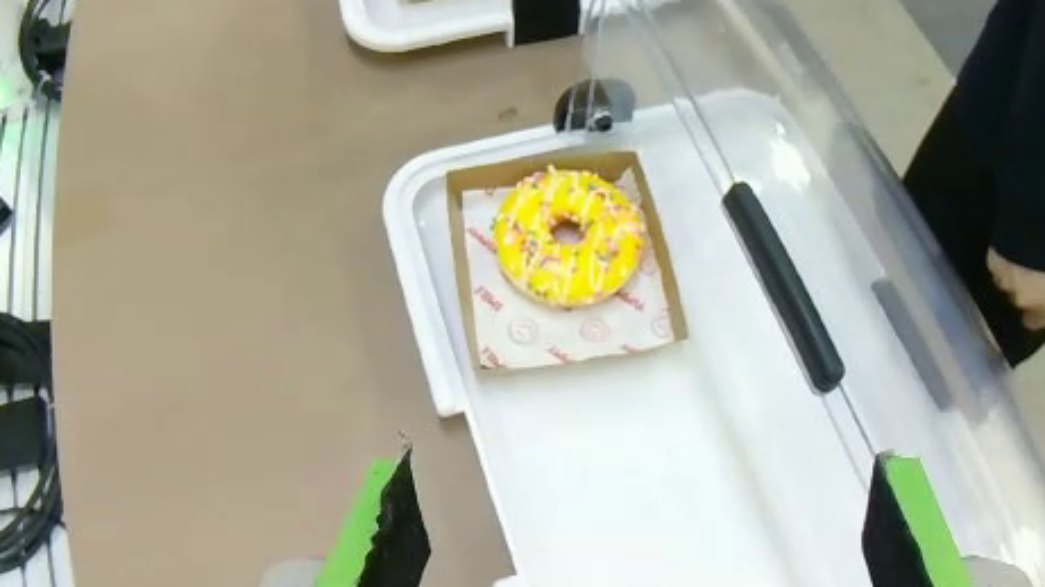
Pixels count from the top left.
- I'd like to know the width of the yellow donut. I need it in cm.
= 9.4
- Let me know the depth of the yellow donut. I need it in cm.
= 49.6
